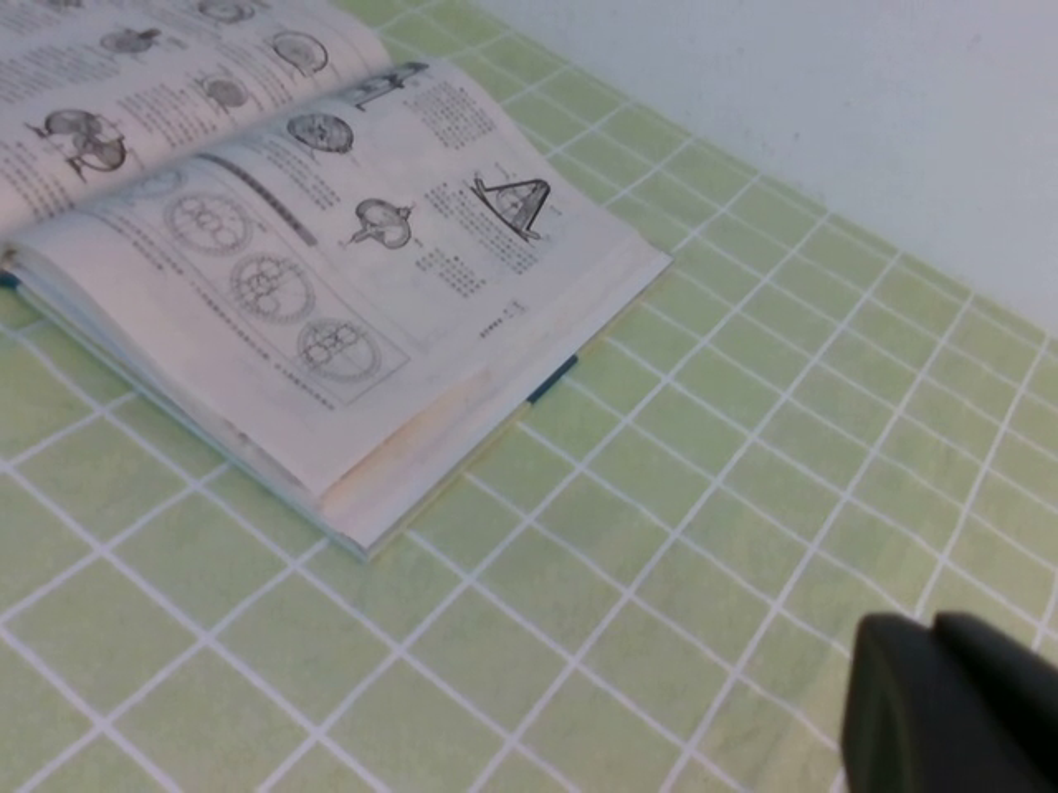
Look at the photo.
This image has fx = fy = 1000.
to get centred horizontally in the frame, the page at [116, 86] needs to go right.
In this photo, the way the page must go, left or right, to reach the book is right.
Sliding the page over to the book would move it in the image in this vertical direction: down.
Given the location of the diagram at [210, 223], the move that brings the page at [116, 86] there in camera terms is 0.06 m to the right, 0.07 m down and 0.06 m back.
